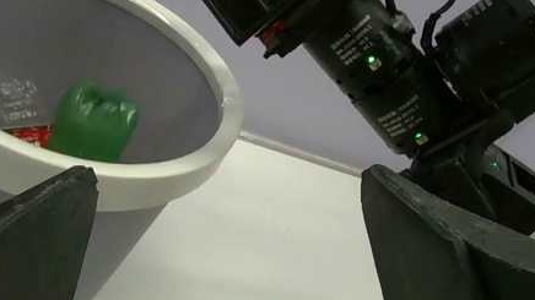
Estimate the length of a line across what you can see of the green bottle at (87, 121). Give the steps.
True size ~ 5.8 cm
Endpoints: (57, 112), (132, 135)
Size in the image = sqrt((132 - 57)**2 + (135 - 112)**2) = 78 px
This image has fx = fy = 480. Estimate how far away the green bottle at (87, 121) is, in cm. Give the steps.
Distance = focal length * true size / size in the image = 480 * 5.8 / 78 = 35.7 cm
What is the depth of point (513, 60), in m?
0.263
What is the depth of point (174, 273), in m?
0.573
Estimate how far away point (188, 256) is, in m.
0.603
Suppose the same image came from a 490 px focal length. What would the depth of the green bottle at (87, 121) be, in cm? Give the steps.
Distance = focal length * true size / size in the image = 490 * 5.8 / 78 = 36.4 cm
